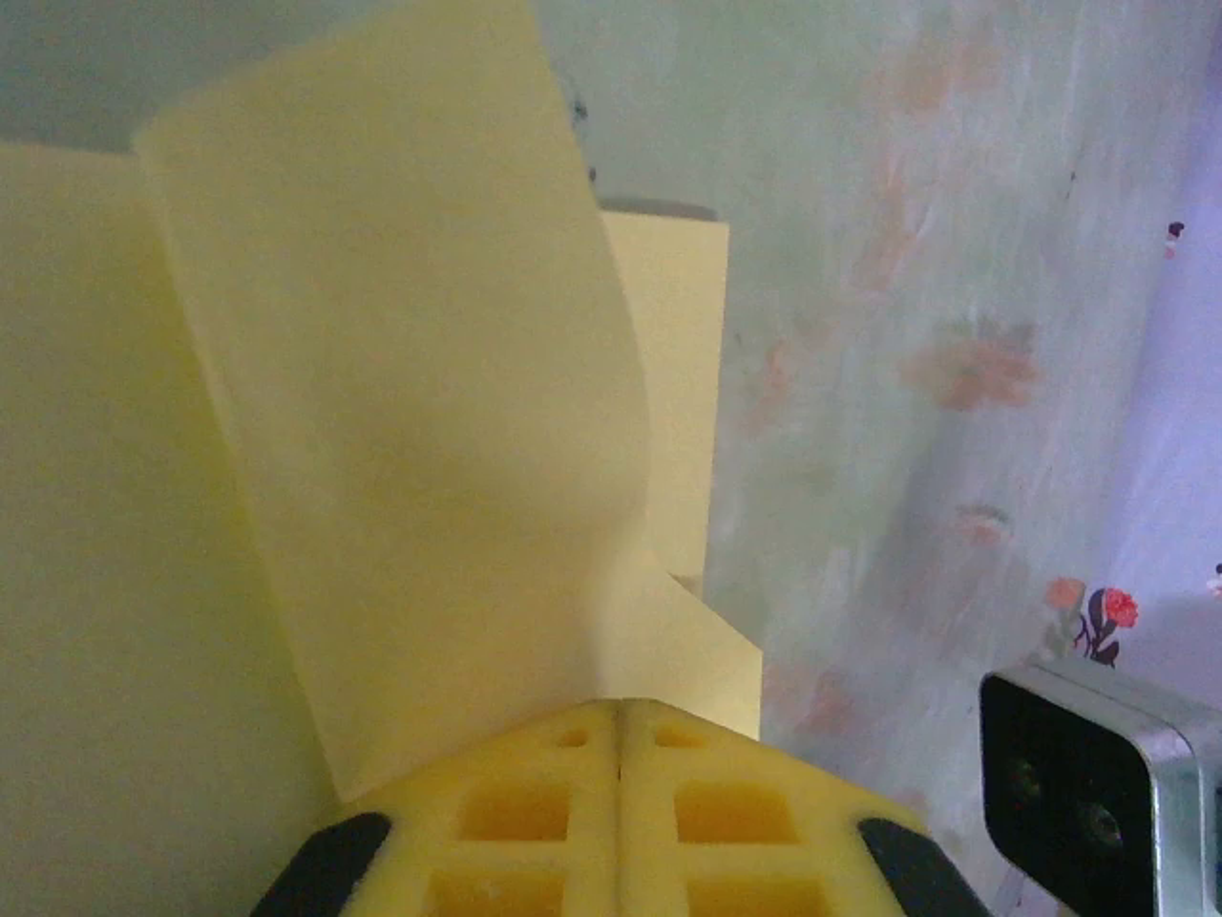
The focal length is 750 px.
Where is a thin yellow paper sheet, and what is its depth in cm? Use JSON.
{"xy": [392, 262], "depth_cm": 5.9}
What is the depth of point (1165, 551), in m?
0.573
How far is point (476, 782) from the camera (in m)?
0.071
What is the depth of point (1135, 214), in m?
0.388
